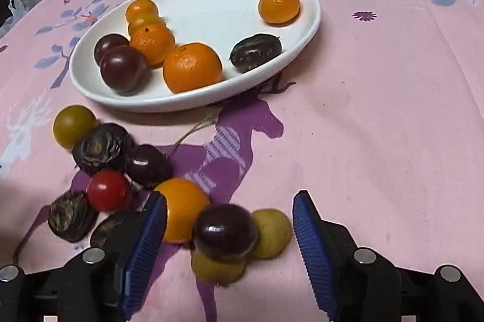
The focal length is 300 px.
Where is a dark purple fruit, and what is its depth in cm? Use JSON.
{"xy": [224, 229], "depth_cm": 12.2}
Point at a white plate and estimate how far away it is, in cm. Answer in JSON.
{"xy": [210, 9], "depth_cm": 35.3}
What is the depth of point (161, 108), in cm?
21.2
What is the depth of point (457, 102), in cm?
18.3
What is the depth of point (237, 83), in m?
0.202
